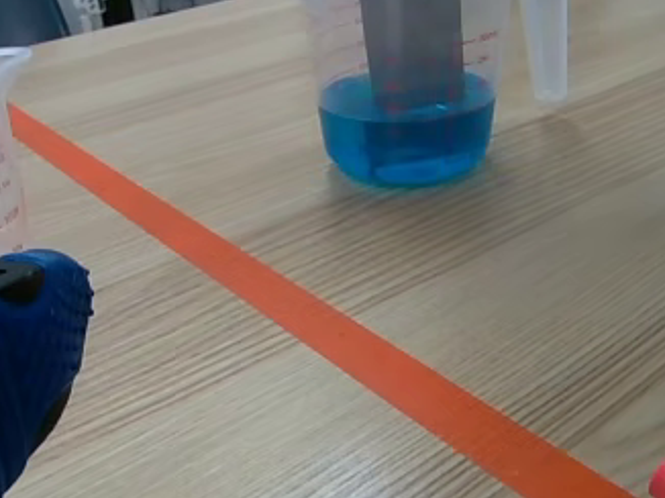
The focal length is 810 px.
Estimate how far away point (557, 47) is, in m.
0.409
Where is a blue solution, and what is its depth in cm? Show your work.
Position in the image: (425, 143)
Endpoints: (323, 132), (490, 129)
Size in pixels = √((490 − 323)² + (132 − 129)²) = 167 px
Actual size ≈ 7.3 cm
Depth = focal length × actual size ÷ size in pixels = 810 × 7.3 ÷ 167 = 35.4 cm
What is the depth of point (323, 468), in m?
0.209
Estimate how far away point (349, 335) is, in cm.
26.0
